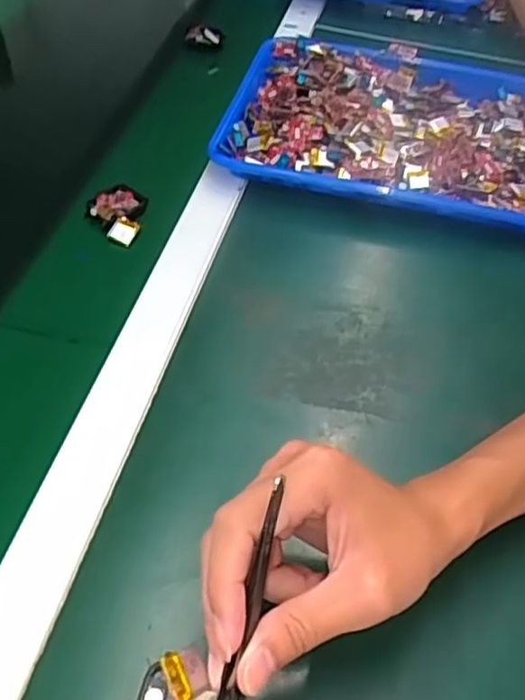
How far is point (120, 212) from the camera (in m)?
0.552
